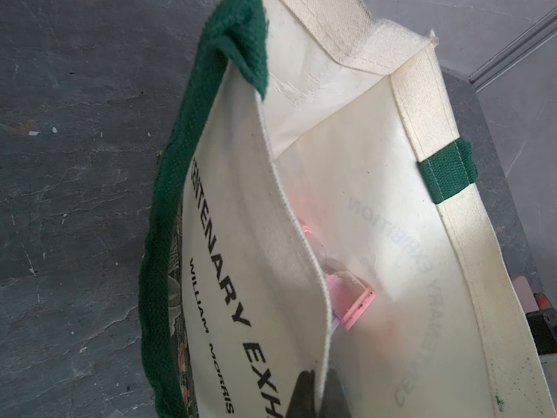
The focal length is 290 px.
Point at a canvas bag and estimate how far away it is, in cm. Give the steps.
Pixel: (315, 134)
Edge pixels: (142, 325), (486, 216)
Apparent size = √((486 − 142)² + (325 − 216)²) = 361 px
Actual size ≈ 27.9 cm
Depth = focal length × actual size ÷ apparent size = 290 × 27.9 ÷ 361 = 22.4 cm
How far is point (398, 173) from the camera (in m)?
0.22
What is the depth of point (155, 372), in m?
0.23
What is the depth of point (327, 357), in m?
0.08
